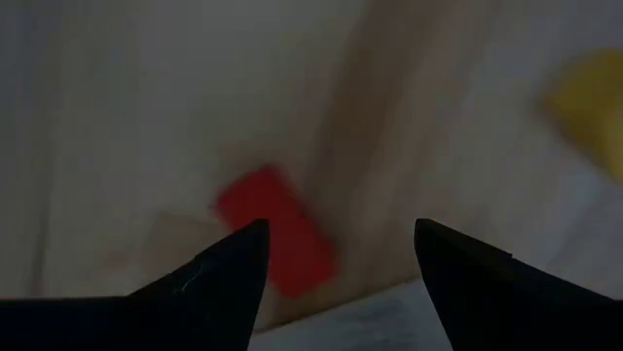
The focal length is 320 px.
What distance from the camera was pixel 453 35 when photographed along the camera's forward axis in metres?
0.133

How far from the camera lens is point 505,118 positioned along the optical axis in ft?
0.478

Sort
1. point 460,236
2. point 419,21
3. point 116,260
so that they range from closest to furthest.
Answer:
point 460,236 < point 419,21 < point 116,260

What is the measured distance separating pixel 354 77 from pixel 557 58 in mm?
90

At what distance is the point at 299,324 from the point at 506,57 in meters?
0.168

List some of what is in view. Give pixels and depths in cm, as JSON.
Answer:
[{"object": "red block", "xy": [277, 240], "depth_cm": 14.4}]

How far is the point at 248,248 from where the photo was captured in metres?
0.082

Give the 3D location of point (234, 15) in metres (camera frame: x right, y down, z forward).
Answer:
(-0.032, -0.065, 0.127)

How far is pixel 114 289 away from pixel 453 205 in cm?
18.3

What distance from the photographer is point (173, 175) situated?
0.486 feet

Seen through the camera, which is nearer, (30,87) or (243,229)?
(243,229)

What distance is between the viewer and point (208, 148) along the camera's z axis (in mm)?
144

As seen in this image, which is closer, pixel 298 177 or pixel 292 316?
pixel 298 177

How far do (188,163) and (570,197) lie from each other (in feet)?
0.628

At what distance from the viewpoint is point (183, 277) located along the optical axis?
0.214ft

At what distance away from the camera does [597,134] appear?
0.131 metres

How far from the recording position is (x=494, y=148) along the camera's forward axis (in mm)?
150

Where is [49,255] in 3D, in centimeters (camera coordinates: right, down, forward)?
(-13.5, 4.0, 15.9)
